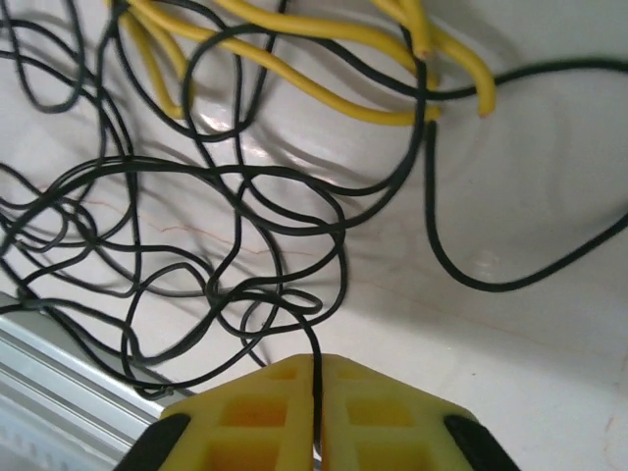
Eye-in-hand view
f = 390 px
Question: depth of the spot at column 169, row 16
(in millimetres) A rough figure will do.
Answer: 81

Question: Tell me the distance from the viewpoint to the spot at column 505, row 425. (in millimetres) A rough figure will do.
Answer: 109

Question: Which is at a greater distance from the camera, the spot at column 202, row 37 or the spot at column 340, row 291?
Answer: spot at column 340, row 291

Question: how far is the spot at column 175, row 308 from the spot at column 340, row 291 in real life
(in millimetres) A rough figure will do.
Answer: 61

